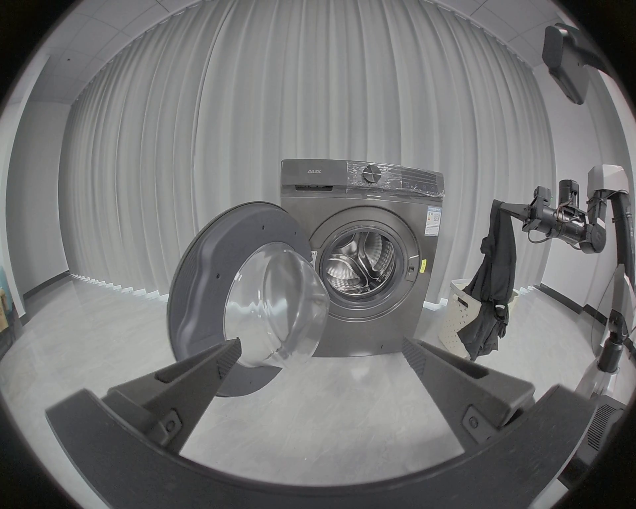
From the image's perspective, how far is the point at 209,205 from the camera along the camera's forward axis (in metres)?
0.94

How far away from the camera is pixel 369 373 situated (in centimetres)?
67.2

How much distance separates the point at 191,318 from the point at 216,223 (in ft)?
0.51

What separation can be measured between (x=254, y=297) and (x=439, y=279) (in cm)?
130.9

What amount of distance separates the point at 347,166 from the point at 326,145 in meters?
0.52

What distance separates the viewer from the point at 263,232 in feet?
1.09

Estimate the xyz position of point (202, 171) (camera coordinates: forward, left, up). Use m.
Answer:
(0.878, 0.713, 0.509)

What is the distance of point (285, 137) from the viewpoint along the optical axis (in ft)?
2.96

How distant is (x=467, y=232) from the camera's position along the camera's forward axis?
1.01 meters

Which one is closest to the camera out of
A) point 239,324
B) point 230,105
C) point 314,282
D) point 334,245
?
point 239,324

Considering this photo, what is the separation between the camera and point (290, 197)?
55.5 cm

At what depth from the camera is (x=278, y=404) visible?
52.4cm

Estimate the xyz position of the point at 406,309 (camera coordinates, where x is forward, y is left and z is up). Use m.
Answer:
(0.683, -0.390, -0.245)

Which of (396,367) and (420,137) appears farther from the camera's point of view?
(420,137)

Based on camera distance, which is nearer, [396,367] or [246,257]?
[246,257]

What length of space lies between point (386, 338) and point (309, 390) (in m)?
0.42

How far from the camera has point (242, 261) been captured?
290mm

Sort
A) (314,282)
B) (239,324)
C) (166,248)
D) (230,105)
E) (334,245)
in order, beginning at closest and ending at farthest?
1. (239,324)
2. (314,282)
3. (334,245)
4. (230,105)
5. (166,248)

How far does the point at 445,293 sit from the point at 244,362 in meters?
1.44

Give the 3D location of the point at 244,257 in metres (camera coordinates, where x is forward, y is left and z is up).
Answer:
(0.293, 0.131, -0.007)

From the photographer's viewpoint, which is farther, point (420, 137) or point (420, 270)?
point (420, 137)

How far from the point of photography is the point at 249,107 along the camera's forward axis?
783 millimetres

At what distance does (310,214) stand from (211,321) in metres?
0.44
